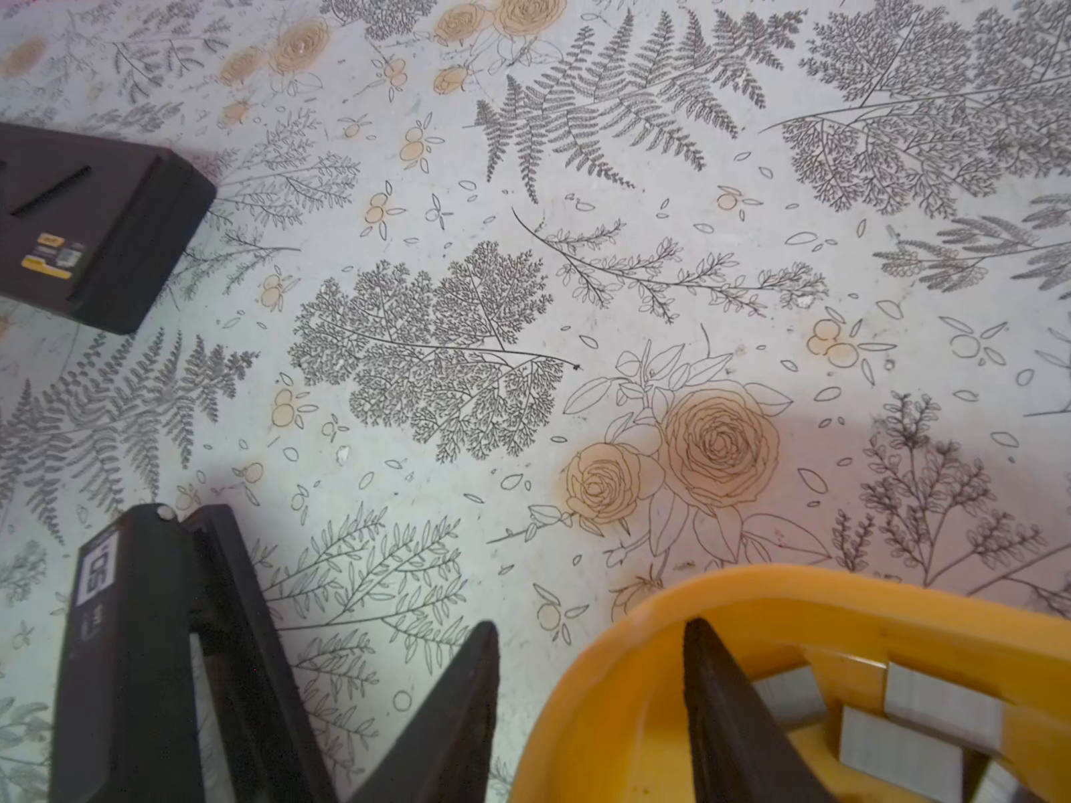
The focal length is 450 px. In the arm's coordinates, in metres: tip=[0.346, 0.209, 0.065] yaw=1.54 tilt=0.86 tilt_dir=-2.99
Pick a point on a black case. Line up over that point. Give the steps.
Black case: pixel (79, 213)
Going straight down, the gripper lands at: (586, 647)
Gap right in the image: about -0.258 m
Gap up in the image: about 0.172 m
Image right, in the arm's axes = (cos(yaw), sin(yaw)) = (cos(1.54), sin(1.54)) = (0.031, 1.000)
Image up, in the arm's axes = (-sin(yaw), cos(yaw)) = (-1.000, 0.031)
Move = gap right * image right + gap up * image up = -0.258 * (0.031, 1.000) + 0.172 * (-1.000, 0.031) = (-0.180, -0.253) m
Target = tip + move = (0.346, 0.209) + (-0.180, -0.253) = (0.166, -0.044) m
Distance to move = sqrt((-0.180)^2 + (-0.253)^2) = 0.310 m
Lined up before moving (within 0.02 m)? 0.310 >= 0.02, so no
